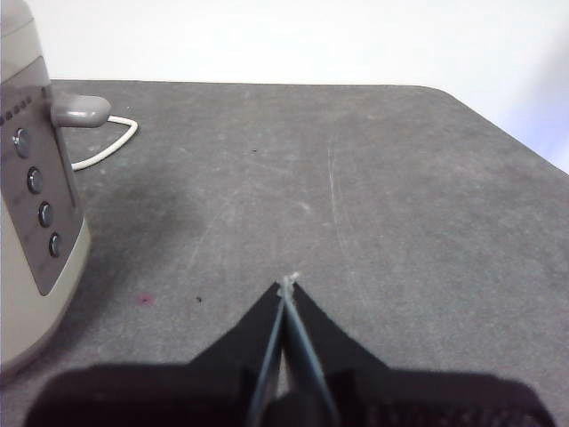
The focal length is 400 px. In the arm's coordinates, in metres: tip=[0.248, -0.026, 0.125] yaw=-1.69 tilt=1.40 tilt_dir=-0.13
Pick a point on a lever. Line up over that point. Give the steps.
Lever: at (81, 110)
Where the gripper would land: below the image
Offset right in the image ≈ -0.117 m
Offset up in the image ≈ 0.120 m
Image right, in the arm's axes = (cos(yaw), sin(yaw)) = (cos(-1.69), sin(-1.69)) = (-0.119, -0.993)
Image up, in the arm's axes = (-sin(yaw), cos(yaw)) = (0.993, -0.119)
Move = offset right × image right + offset up × image up = -0.117 × (-0.119, -0.993) + 0.120 × (0.993, -0.119) = (0.133, 0.102) m
Target = tip + move = (0.248, -0.026) + (0.133, 0.102) = (0.381, 0.076) m
Distance to move = √(0.133² + 0.102²) = 0.168 m
Lined up already (within 0.02 m)? 0.168 ≥ 0.02, so no
